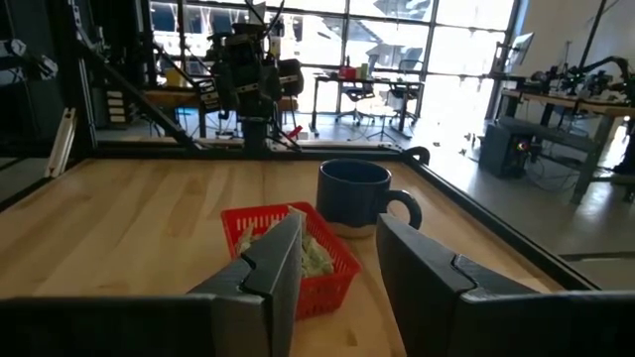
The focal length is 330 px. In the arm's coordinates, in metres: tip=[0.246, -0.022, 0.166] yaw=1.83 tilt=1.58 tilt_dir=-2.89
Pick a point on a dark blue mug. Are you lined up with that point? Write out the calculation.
Dark blue mug: pixel (355, 194)
Spot straight below the gripper: below the picture
Error right in the picture ≈ 0.046 m
Error up in the picture ≈ 0.297 m
Picture right, in the arm's axes = (cos(yaw), sin(yaw)) = (cos(1.83), sin(1.83)) = (-0.256, 0.967)
Picture up, in the arm's axes = (-sin(yaw), cos(yaw)) = (-0.967, -0.256)
Move = error right * picture right + error up * picture up = 0.046 * (-0.256, 0.967) + 0.297 * (-0.967, -0.256) = (-0.299, -0.032) m
Target = tip + move = (0.246, -0.022) + (-0.299, -0.032) = (-0.053, -0.054) m
Length of the move = sqrt((-0.299)^2 + (-0.032)^2) = 0.301 m
Lined up (within 0.02 m)? 0.301 >= 0.02, so no
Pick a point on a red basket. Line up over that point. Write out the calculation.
Red basket: pixel (322, 289)
Spot straight below the gripper: below the picture
Error right in the picture ≈ 0.001 m
Error up in the picture ≈ 0.148 m
Picture right, in the arm's axes = (cos(yaw), sin(yaw)) = (cos(1.83), sin(1.83)) = (-0.256, 0.967)
Picture up, in the arm's axes = (-sin(yaw), cos(yaw)) = (-0.967, -0.256)
Move = error right * picture right + error up * picture up = 0.001 * (-0.256, 0.967) + 0.148 * (-0.967, -0.256) = (-0.143, -0.037) m
Target = tip + move = (0.246, -0.022) + (-0.143, -0.037) = (0.103, -0.059) m
Length of the move = sqrt((-0.143)^2 + (-0.037)^2) = 0.148 m
Already lined up (within 0.02 m)? 0.148 >= 0.02, so no
